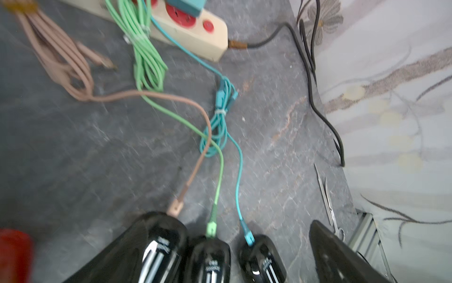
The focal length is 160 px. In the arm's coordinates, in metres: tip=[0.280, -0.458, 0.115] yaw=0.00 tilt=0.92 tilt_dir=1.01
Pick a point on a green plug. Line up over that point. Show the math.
Green plug: at (212, 226)
Spot straight below the gripper: (178, 210)
Error right in the image ≈ 0.033 m
Error up in the image ≈ -0.017 m
Image right, in the arm's axes = (cos(yaw), sin(yaw)) = (cos(0.00), sin(0.00)) = (1.000, 0.000)
Image up, in the arm's axes = (-sin(yaw), cos(yaw)) = (0.000, 1.000)
Move = error right * image right + error up * image up = 0.033 * (1.000, 0.000) + (-0.017) * (0.000, 1.000) = (0.033, -0.017) m
New position = tip + move = (0.280, -0.458) + (0.033, -0.017) = (0.313, -0.475) m
Distance to move = sqrt(0.033^2 + (-0.017)^2) = 0.037 m
Lined up before the move (within 0.02 m)? 0.037 >= 0.02, so no
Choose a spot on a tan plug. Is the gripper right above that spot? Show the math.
Tan plug: at (176, 208)
Spot straight below the gripper: (178, 210)
Error right in the image ≈ -0.008 m
Error up in the image ≈ 0.004 m
Image right, in the arm's axes = (cos(yaw), sin(yaw)) = (cos(0.00), sin(0.00)) = (1.000, 0.000)
Image up, in the arm's axes = (-sin(yaw), cos(yaw)) = (0.000, 1.000)
Move = error right * image right + error up * image up = -0.008 * (1.000, 0.000) + 0.004 * (0.000, 1.000) = (-0.008, 0.004) m
New position = tip + move = (0.280, -0.458) + (-0.008, 0.004) = (0.272, -0.454) m
Distance to move = sqrt((-0.008)^2 + 0.004^2) = 0.009 m
Lined up (within 0.02 m)? 0.009 < 0.02, so yes
